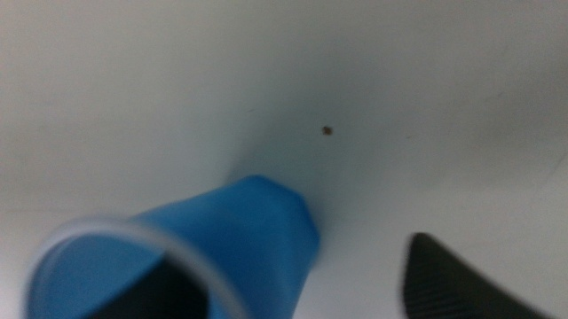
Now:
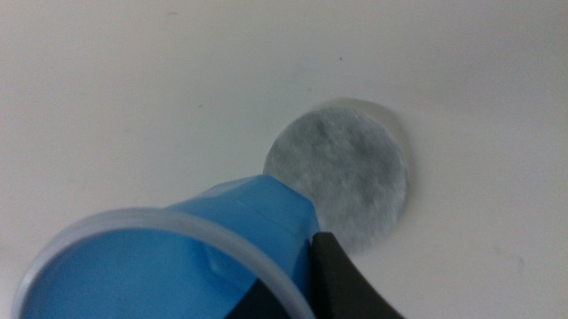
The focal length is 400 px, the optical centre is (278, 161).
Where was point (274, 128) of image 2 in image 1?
out of view
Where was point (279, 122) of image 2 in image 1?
out of view
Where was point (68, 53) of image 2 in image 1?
out of view
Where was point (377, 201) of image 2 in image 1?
out of view
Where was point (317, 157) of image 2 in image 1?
out of view
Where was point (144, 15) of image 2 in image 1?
out of view
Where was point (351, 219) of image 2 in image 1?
out of view
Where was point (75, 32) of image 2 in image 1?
out of view
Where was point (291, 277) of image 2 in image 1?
on the gripper
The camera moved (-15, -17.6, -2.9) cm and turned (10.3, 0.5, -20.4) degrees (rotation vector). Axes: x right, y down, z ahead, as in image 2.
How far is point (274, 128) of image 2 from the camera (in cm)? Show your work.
Same point in image 1: out of view, so can't triangulate
Depth by eye ~ 26.7 cm
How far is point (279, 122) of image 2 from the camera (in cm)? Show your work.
Same point in image 1: out of view, so can't triangulate
Depth by eye ~ 26.7 cm
